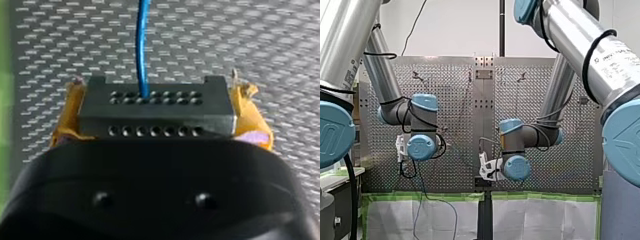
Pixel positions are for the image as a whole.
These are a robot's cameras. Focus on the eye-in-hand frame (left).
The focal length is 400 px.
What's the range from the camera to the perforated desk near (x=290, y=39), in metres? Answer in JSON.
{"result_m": 0.423}
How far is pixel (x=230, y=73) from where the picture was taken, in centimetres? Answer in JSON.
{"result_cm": 45.5}
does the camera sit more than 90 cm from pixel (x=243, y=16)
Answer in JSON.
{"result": false}
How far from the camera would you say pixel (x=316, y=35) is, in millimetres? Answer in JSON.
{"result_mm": 417}
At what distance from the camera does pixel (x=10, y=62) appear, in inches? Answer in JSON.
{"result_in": 19.7}
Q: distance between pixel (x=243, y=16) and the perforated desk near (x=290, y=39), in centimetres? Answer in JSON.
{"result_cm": 5.4}
